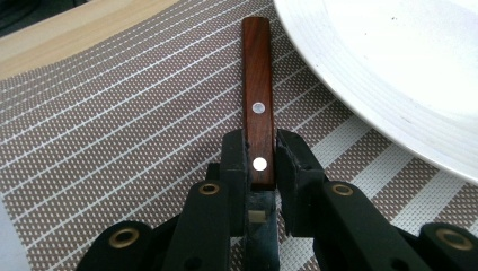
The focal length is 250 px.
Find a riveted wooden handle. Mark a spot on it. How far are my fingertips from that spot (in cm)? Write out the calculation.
Where the fingertips would meet: pixel (259, 151), depth: about 11.4 cm
Riveted wooden handle: pixel (256, 29), depth: about 12.7 cm
Forward = object depth - fingertip depth = 12.7 - 11.4 = 1.3 cm
Right of the fingertips: about -0.1 cm
Down from the fingertips: about -6.2 cm
Straight-line distance = sqrt(forward^2 + right^2 + down^2) = sqrt(1.3^2 + (-0.1)^2 + (-6.2)^2) = 6.3 cm
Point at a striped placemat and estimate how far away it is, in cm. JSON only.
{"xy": [118, 116], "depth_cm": 12.0}
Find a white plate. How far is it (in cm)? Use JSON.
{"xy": [389, 50], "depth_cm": 13.6}
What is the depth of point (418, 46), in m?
0.138
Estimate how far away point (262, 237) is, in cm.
8.3
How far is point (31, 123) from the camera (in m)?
0.118
